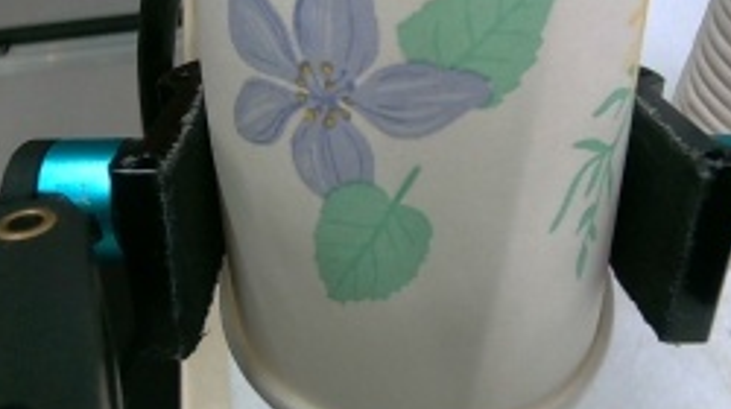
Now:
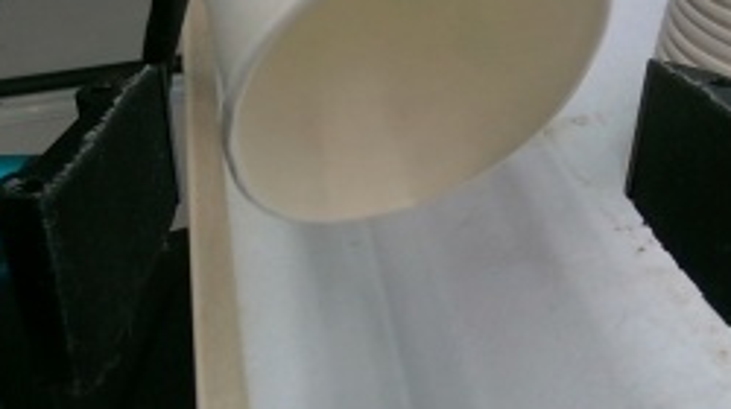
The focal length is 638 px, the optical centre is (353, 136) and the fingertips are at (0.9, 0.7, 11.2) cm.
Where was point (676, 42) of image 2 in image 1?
[718, 47]
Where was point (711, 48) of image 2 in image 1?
out of view
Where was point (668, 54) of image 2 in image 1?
[706, 58]
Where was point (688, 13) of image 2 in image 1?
out of view
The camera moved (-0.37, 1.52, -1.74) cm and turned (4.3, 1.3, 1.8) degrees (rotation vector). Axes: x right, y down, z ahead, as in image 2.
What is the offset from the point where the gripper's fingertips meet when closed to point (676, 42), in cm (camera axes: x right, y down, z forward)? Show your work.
Same point in image 1: (718, 47)
Lens distortion: small
With the camera's turn undone = (718, 47) rotated by (-4.3, -1.3, -1.8) degrees = (694, 85)
Disparity in y = 85 - 42 = 43 px
Pixels from centre = 85 - 136 = -51 px
Depth = (focal length × move down - pixels from centre × move ahead) / disparity = (638 × 1.52 - (-51) × (-1.74)) / 43 = (969.76 - 88.74) / 43 = 881.02 / 43 = 20.5 cm
Right of the camera = (x - centre x) × depth / focal length = (676 - 353) × 20.5 / 638 = 10.4 cm
Down from the camera = (y - centre y) × depth / focal length = (42 - 136) × 20.5 / 638 = -3.0 cm
Offset = (right, down, depth) - fingertips = (10.4, -3.0, 20.5) - (0.9, 0.7, 11.2) = (9.5, -3.7, 9.3) cm
Between the fingers? no
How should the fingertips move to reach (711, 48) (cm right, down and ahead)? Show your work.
Same point in image 1: out of view, so can't triangulate
Estimated depth ≈ 18.9 cm
Right of the camera = (x - centre x) × depth / focal length = (711 - 353) × 18.9 / 638 = 10.6 cm
Down from the camera = (y - centre y) × depth / focal length = (48 - 136) × 18.9 / 638 = -2.6 cm
Offset = (right, down, depth) - fingertips = (10.6, -2.6, 18.9) - (0.9, 0.7, 11.2) = (9.7, -3.3, 7.7) cm
Between the fingers? no
